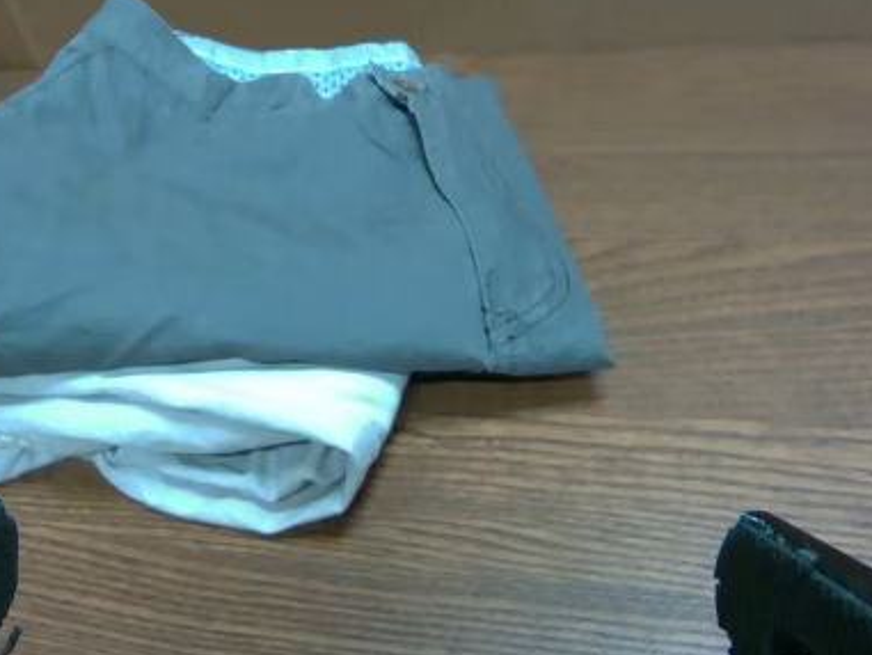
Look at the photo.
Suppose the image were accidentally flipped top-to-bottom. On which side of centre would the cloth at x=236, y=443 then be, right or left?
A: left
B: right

A: left

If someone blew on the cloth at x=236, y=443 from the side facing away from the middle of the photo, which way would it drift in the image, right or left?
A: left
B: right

B: right

